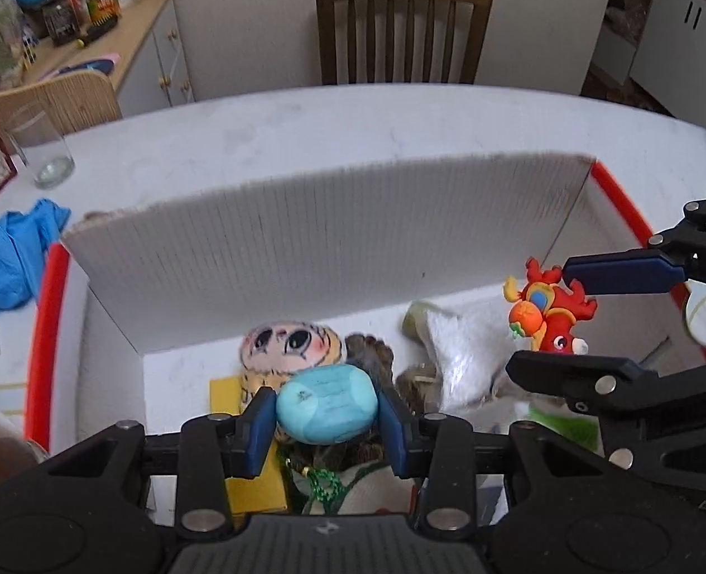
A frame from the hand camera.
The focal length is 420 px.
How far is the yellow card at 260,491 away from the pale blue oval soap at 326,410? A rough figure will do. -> approximately 5 cm
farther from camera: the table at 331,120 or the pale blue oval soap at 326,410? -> the table
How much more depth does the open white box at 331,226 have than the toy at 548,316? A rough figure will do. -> approximately 4 cm
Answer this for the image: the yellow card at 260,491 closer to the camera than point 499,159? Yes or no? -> yes
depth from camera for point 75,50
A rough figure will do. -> approximately 51 cm
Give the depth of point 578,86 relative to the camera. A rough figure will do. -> approximately 121 cm
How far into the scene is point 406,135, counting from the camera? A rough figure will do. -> approximately 38 cm
